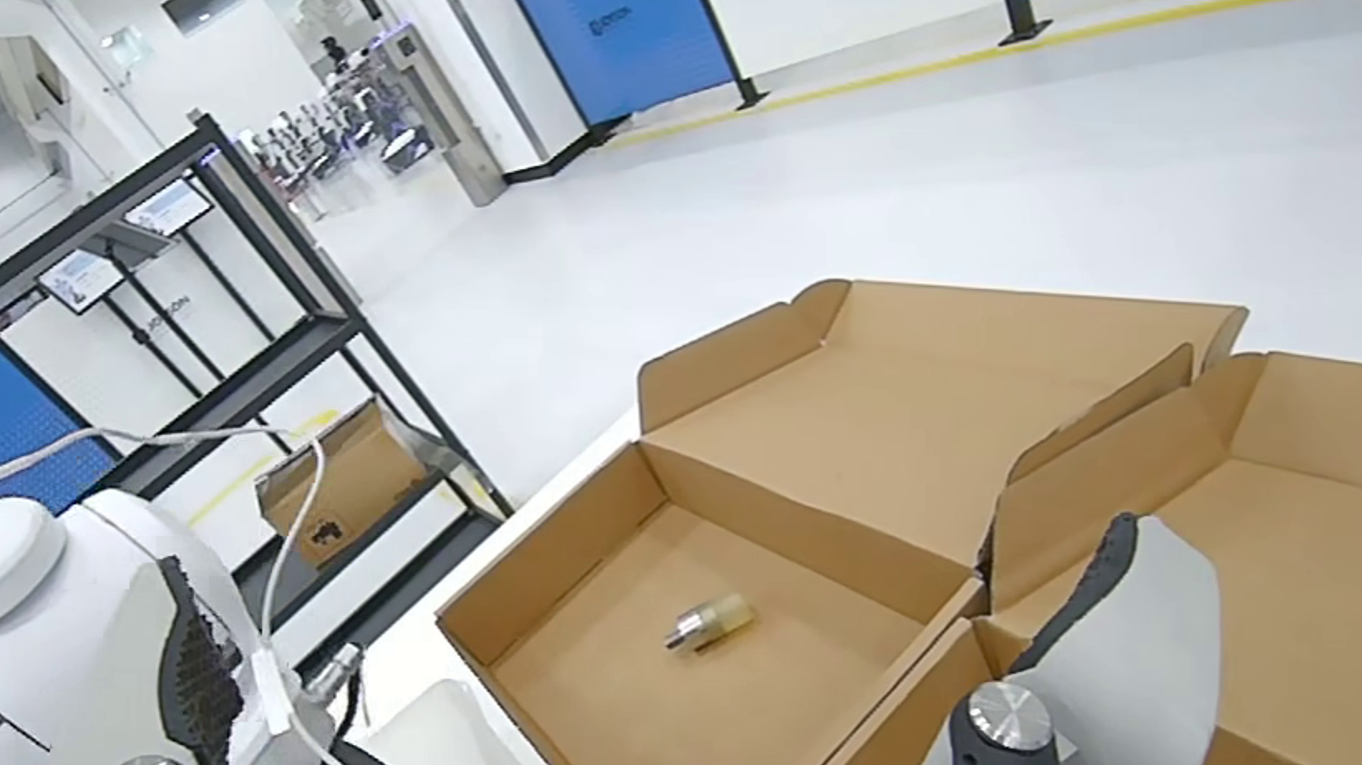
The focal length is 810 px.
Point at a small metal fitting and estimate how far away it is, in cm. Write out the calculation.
Location: (710, 623)
Opposite edges: (665, 644), (747, 604)
Apparent size = √((747 - 665)² + (644 - 604)²) = 91 px
Actual size ≈ 5.9 cm
Depth = focal length × actual size / apparent size = 810 × 5.9 / 91 = 52.5 cm
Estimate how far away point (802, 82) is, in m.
3.668
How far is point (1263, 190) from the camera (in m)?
1.560
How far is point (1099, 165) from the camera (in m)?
1.935
